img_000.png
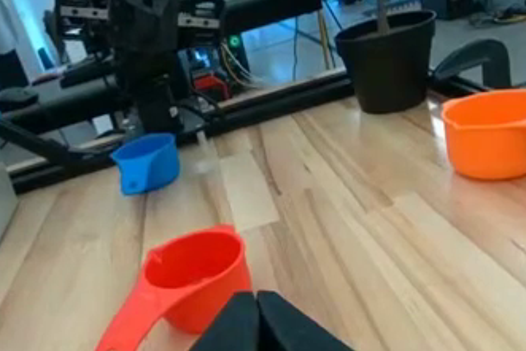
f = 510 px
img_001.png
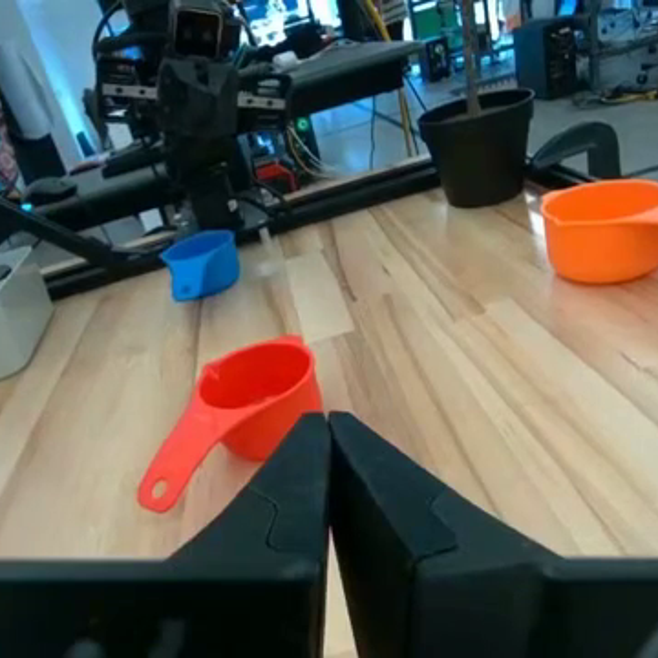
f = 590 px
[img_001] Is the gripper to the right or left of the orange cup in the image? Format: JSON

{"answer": "left"}

